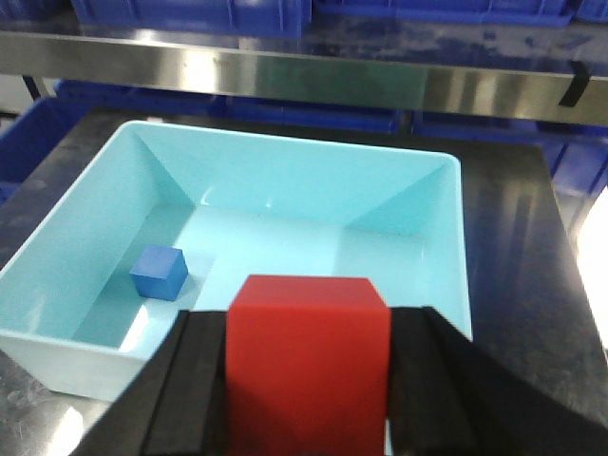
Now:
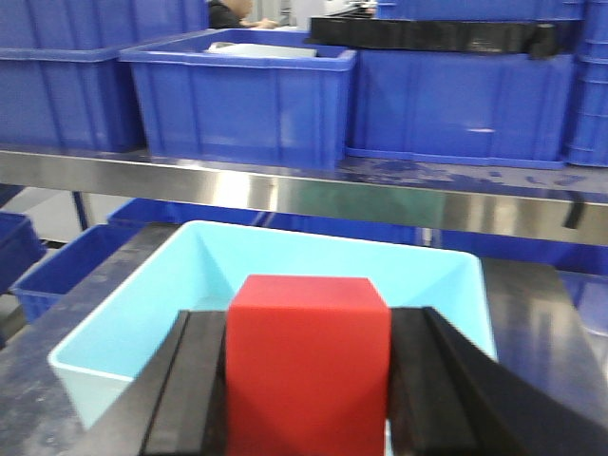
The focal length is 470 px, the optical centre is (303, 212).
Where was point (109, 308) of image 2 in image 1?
[36, 246]
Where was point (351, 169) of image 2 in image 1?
[322, 34]
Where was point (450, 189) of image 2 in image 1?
[436, 63]
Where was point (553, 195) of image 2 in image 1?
[554, 67]
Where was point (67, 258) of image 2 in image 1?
[20, 137]
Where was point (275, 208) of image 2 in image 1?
[231, 90]
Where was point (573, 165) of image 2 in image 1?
[579, 21]
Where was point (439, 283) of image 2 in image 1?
[416, 186]
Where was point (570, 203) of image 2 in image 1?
[572, 78]
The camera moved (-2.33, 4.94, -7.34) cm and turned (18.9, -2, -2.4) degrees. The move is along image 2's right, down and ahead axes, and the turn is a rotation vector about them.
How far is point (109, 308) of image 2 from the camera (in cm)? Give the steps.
Match in image 1: (36, 246)
Lens distortion: small
Without the rotation = (36, 246) rotated by (-18.9, 2, 2.4) degrees = (33, 397)
Parallax in y = 397 - 308 = 89 px
Pixels from centre = 397 - 212 = 185 px
Depth = (focal length * move down - pixels from centre * move ahead) / parallax = (470 * 4.94 - 185 * (-7.34)) / 89 = (2321.8 - (-1357.9)) / 89 = 3679.7 / 89 = 41.3 cm
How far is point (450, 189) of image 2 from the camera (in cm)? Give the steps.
Match in image 1: (436, 63)
Lens distortion: small
Without the rotation = (436, 63) rotated by (-18.9, 2, 2.4) degrees = (450, 228)
Parallax in y = 228 - 189 = 39 px
Pixels from centre = 228 - 212 = 16 px
Depth = (focal length * move down - pixels from centre * move ahead) / parallax = (470 * 4.94 - 16 * (-7.34)) / 39 = (2321.8 - (-117.44)) / 39 = 2439.24 / 39 = 62.5 cm
